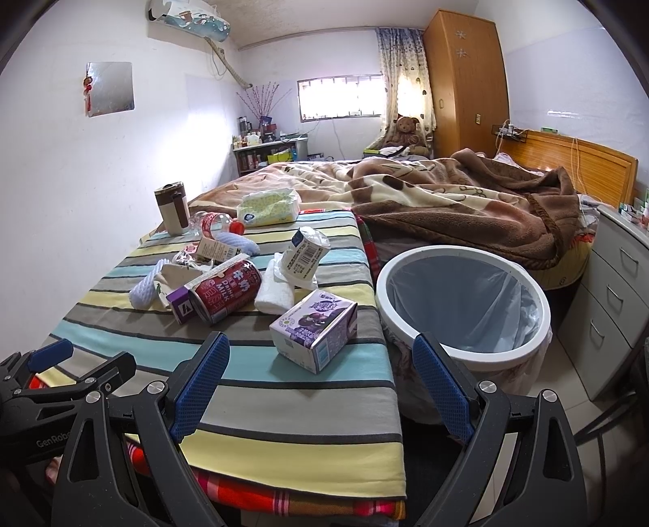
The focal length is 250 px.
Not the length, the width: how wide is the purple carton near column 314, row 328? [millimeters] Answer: roughly 79 millimeters
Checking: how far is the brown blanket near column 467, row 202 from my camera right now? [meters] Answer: roughly 0.738 meters
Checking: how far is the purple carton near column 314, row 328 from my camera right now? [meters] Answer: roughly 0.206 meters
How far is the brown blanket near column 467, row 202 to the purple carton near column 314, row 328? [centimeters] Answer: roughly 79.5 centimeters
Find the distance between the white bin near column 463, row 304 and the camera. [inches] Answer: roughly 14.2 inches
